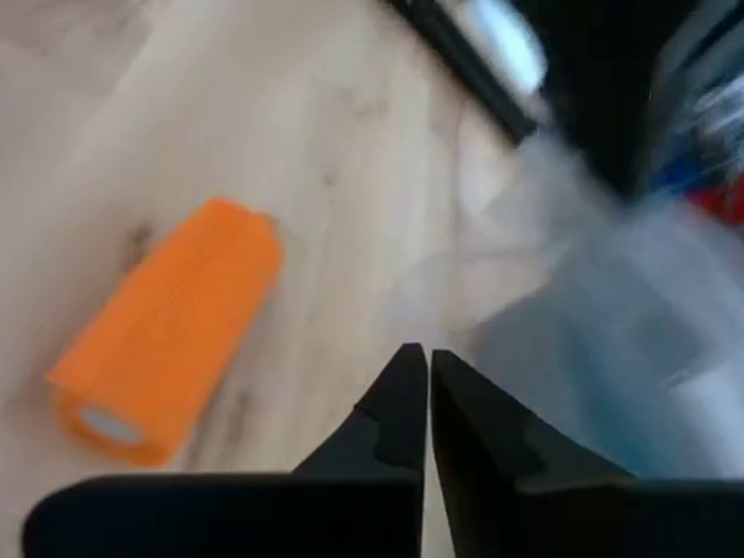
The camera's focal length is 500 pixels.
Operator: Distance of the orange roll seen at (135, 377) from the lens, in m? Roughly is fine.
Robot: 0.16
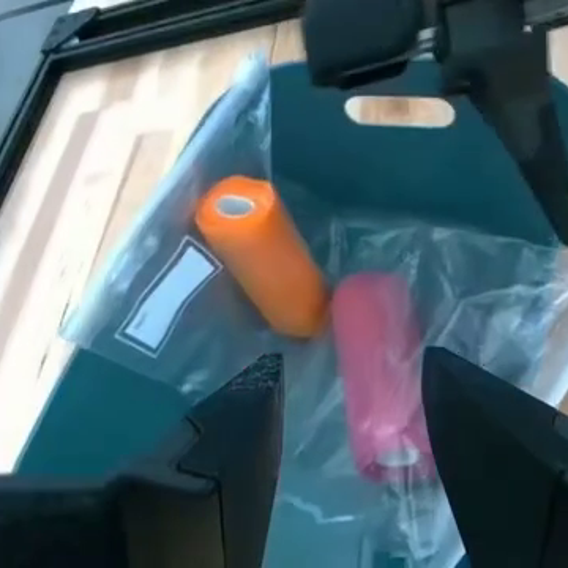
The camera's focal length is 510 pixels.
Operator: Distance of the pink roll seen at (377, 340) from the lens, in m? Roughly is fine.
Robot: 0.26
